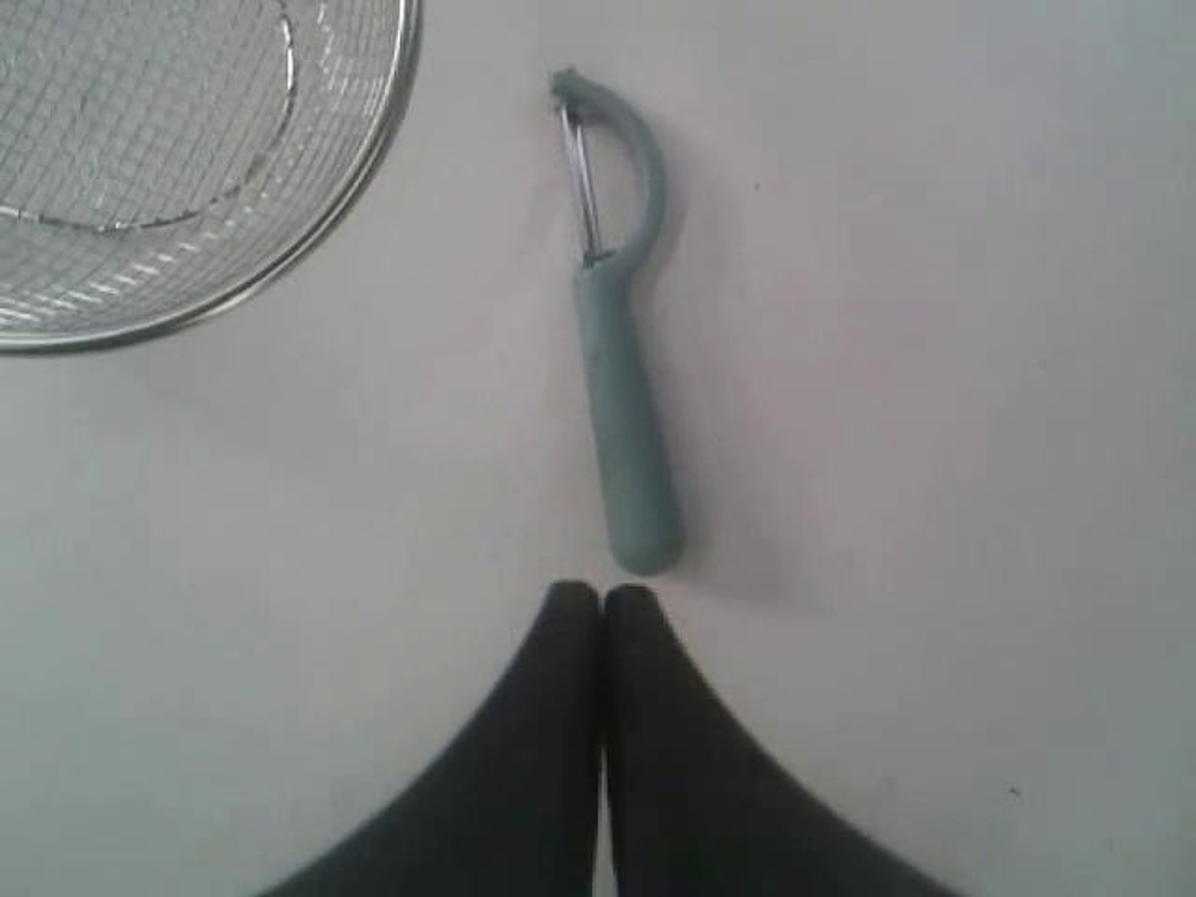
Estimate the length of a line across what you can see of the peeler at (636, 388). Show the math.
Physical size ≈ 15.5 cm
Edge pixels: (604, 88), (656, 573)
Apparent size = √((656 − 604)² + (573 − 88)²) = 488 px
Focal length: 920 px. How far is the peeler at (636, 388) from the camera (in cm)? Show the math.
Distance = focal length × physical size / apparent size = 920 × 15.5 / 488 = 29.2 cm
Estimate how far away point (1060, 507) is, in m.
0.30
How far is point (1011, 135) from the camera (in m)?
0.30
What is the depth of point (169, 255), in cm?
28.2
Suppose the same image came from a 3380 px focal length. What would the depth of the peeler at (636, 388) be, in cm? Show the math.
Distance = focal length × physical size / apparent size = 3380 × 15.5 / 488 = 107.4 cm
